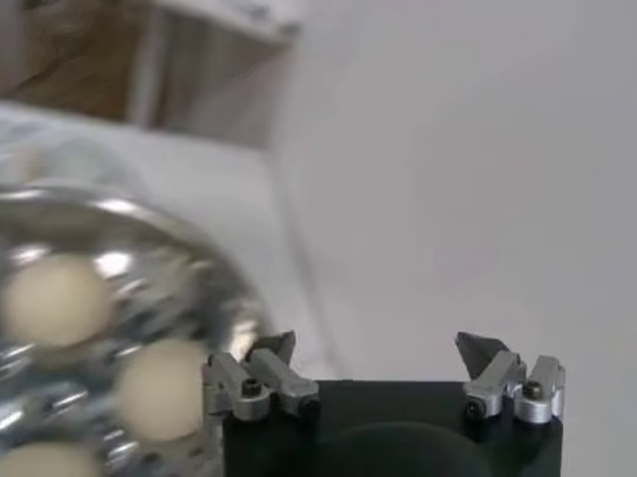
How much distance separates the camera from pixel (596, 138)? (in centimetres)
30.8 centimetres.
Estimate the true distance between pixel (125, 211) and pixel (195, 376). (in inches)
6.0 inches.
